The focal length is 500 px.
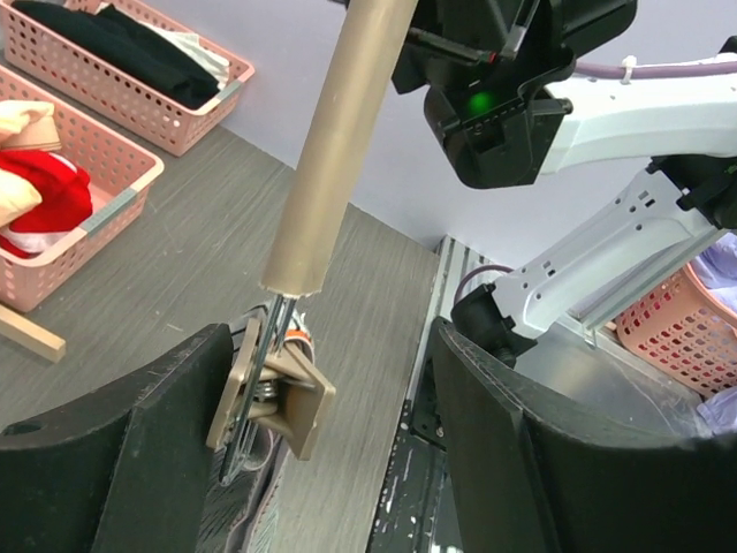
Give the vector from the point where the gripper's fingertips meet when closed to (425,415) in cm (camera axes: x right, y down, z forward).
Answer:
(7.8, 14.4, 43.7)

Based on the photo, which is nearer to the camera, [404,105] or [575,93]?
[575,93]

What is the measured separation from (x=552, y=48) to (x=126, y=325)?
43.7 cm

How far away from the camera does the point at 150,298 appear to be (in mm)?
518

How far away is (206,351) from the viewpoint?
12.0cm

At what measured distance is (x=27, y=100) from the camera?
52.9 centimetres

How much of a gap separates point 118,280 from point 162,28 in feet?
1.556

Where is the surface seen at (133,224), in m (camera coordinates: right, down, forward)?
(-0.279, -0.062, 0.571)

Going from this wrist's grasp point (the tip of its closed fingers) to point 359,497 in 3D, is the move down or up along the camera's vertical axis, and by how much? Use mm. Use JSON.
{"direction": "down", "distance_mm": 198}

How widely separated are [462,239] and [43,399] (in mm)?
669

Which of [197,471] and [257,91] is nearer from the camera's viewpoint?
[197,471]

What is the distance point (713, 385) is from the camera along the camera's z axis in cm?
87.8

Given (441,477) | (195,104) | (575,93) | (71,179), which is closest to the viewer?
(575,93)

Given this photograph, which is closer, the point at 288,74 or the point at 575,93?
the point at 575,93

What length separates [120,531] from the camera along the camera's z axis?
0.236 feet

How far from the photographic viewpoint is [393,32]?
0.369 feet

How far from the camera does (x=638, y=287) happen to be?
826mm

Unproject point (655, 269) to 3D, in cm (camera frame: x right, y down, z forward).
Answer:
(44.6, -1.1, 80.0)

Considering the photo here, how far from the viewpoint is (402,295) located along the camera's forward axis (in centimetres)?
72.4

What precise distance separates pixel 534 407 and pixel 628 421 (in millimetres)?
802

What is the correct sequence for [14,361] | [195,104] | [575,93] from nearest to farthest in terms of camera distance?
[575,93]
[14,361]
[195,104]

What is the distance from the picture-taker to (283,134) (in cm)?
84.1

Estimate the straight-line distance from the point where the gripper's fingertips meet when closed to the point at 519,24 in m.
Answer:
0.136

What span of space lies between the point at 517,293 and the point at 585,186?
1.122ft

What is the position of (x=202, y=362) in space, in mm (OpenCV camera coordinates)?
(-39, 20, 115)

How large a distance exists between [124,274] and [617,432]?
21.24 inches

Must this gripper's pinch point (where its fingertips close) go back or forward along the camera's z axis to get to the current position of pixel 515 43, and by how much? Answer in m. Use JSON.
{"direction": "forward", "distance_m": 0.033}
